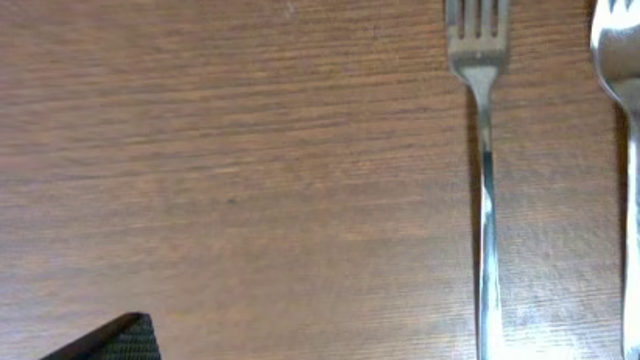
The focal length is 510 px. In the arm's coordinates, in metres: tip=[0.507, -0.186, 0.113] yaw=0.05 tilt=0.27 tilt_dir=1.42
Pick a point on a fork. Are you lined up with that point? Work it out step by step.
Fork: pixel (625, 41)
Spot straight below the gripper: (380, 191)
Error right in the picture ≈ 0.096 m
Error up in the picture ≈ 0.061 m
Picture right, in the arm's axes = (cos(yaw), sin(yaw)) = (cos(0.05), sin(0.05)) = (0.999, 0.050)
Picture up, in the arm's axes = (-sin(yaw), cos(yaw)) = (-0.050, 0.999)
Move = error right · picture right + error up · picture up = 0.096 · (0.999, 0.050) + 0.061 · (-0.050, 0.999) = (0.093, 0.066) m
Target = tip + move = (0.507, -0.186) + (0.093, 0.066) = (0.600, -0.120) m
Length of the move = √(0.093² + 0.066²) = 0.114 m
Lined up (within 0.02 m)? 0.114 ≥ 0.02, so no
